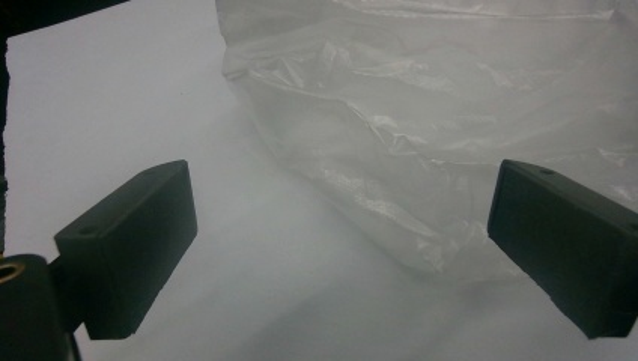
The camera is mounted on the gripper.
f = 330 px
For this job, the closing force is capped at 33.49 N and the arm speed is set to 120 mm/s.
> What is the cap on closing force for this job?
The closing force is capped at 33.49 N.
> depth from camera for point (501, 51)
About 5 inches.
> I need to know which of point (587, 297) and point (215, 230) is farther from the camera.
Point (215, 230).
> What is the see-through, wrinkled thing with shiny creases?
A clear plastic bag
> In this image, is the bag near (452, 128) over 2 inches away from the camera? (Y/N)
Y.
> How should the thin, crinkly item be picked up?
Pinch a raised fold gently and lift slowly so it doesn't tear or slip.
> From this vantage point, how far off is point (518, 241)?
About 3 inches.
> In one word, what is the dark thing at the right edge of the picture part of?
Gripper
